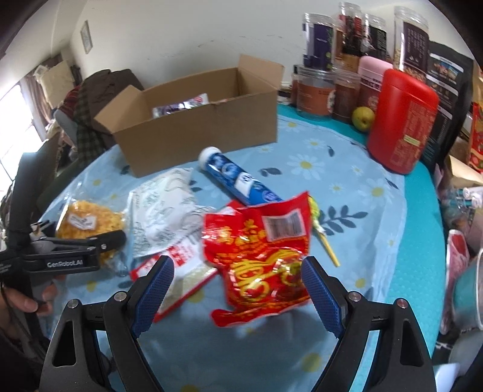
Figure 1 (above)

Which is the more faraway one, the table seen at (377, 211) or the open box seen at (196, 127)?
The open box.
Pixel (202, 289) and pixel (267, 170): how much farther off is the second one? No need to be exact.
8 centimeters.
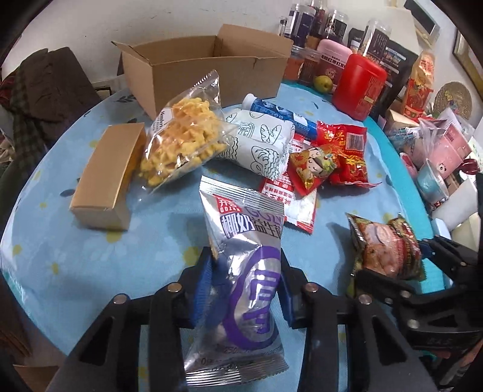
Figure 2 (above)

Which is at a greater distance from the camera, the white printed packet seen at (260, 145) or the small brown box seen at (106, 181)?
The white printed packet.
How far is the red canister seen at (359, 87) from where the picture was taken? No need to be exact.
27 centimeters.
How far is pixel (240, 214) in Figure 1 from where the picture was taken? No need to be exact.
14 centimeters.
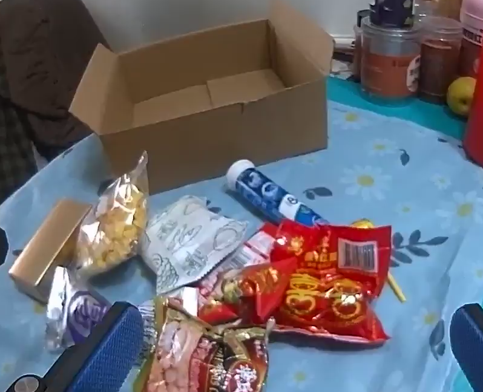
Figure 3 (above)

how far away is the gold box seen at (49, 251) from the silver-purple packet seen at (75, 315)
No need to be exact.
9 centimeters.
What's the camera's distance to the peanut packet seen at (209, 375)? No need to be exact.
20 centimeters.
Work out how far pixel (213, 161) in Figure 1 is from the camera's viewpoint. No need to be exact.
21 centimeters.
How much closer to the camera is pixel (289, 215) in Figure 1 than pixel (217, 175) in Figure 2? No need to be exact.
4 centimeters.
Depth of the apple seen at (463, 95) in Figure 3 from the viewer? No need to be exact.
39 centimeters.
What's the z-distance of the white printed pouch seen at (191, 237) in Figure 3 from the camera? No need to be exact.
28 centimeters.
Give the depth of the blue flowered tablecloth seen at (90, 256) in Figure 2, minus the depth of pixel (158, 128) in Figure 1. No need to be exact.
-10 centimeters.
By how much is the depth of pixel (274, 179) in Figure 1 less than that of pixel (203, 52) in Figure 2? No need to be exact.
12 centimeters.
